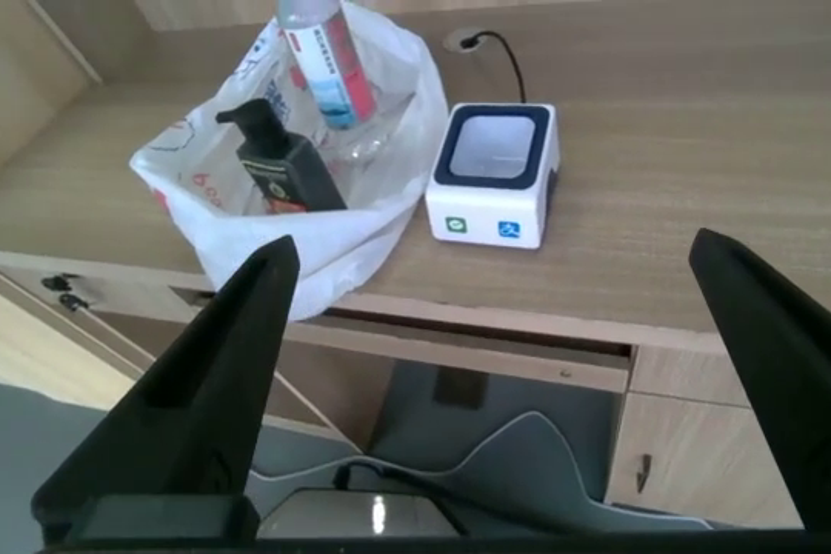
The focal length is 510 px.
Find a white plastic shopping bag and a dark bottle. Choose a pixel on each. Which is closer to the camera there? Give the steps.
White plastic shopping bag: at (188, 166), depth: about 46.2 cm
Dark bottle: at (285, 166), depth: about 40.6 cm
Depths: 40.6 < 46.2
Closer: dark bottle
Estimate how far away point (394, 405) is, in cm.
116.3
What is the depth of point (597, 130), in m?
0.516
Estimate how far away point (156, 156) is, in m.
0.432
